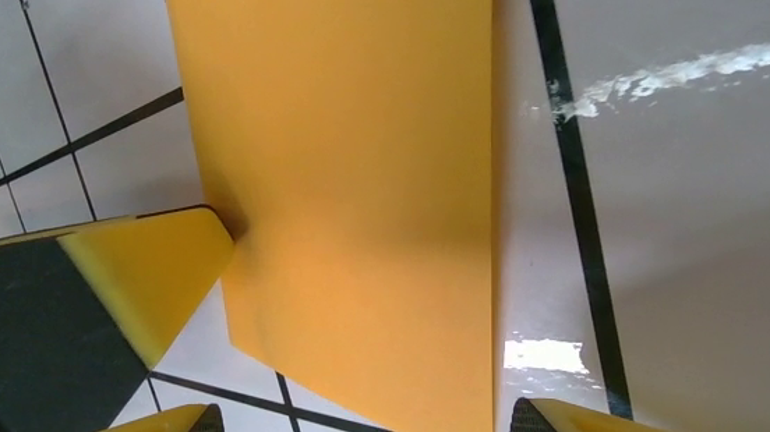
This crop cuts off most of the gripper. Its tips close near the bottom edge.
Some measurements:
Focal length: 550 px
Determine the axial distance between the fingertips and the orange-yellow paper sheet seen at [332, 7].
=> 5.3 cm more.
Up or down in my own frame, to aim at the orange-yellow paper sheet seen at [332, 7]?
=> Head up to aim at the orange-yellow paper sheet seen at [332, 7].
sideways offset the orange-yellow paper sheet seen at [332, 7] vs gripper
=> Looks like 0.7 cm left.
